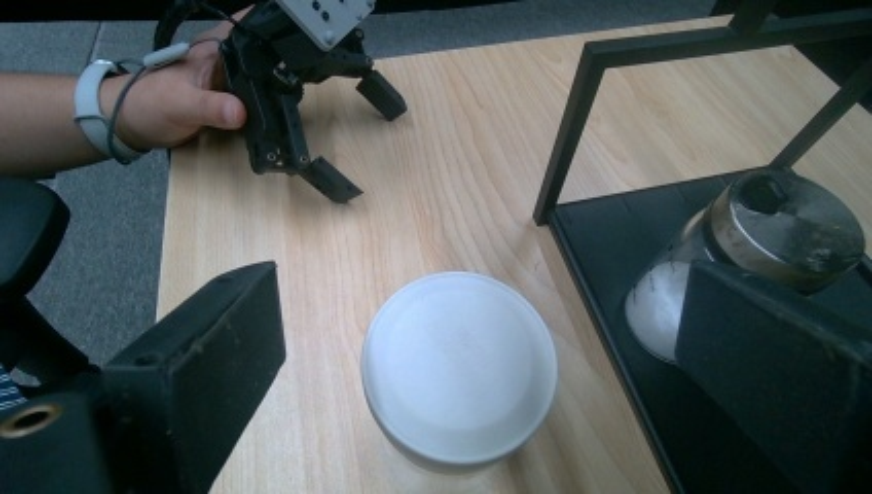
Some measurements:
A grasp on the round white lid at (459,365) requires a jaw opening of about 54mm.
